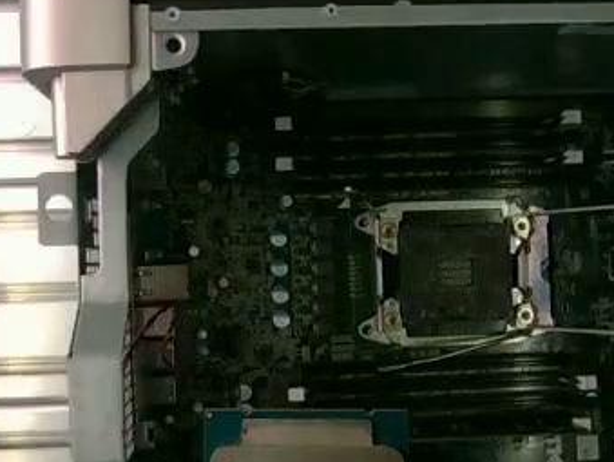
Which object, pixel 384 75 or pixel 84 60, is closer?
pixel 84 60

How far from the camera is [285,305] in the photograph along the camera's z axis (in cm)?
37.1

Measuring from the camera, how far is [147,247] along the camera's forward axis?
355mm

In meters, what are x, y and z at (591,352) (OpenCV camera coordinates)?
(0.150, 0.064, 0.386)

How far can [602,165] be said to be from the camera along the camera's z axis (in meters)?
0.39

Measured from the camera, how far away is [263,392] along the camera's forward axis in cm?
36.8

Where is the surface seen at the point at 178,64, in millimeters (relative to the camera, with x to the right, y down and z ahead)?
(-41, -52, 226)

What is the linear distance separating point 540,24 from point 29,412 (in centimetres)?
31.1

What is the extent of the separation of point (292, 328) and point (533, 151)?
157 mm

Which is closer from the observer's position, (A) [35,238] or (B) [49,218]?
(B) [49,218]

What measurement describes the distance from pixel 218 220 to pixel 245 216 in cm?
1.4

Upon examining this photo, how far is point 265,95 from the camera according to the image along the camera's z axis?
361 mm

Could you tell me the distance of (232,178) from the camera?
373mm

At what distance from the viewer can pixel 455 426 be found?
37.5cm

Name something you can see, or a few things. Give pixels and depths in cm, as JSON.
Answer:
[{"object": "black socket", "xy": [441, 270], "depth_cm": 37.9}]

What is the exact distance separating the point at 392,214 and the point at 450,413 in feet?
0.35

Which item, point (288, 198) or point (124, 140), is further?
point (288, 198)

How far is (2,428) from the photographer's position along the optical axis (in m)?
0.38
